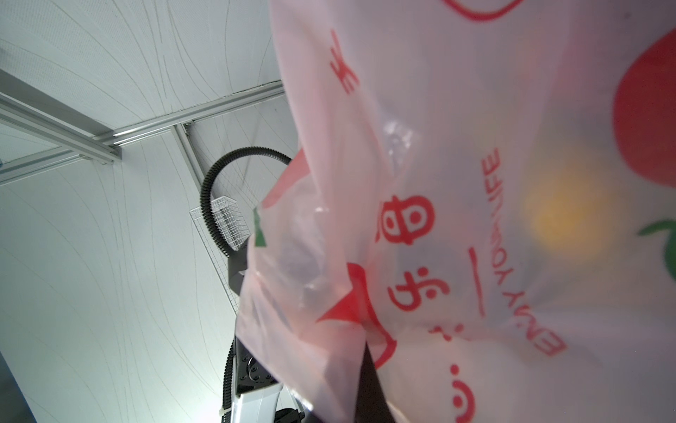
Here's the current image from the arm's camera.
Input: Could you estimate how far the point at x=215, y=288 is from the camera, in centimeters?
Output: 66.0
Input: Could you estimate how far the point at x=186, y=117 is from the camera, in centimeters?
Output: 66.4
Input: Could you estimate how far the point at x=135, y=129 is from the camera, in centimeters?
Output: 62.7
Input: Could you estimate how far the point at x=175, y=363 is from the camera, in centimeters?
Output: 61.9
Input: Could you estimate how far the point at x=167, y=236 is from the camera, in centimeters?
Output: 64.3
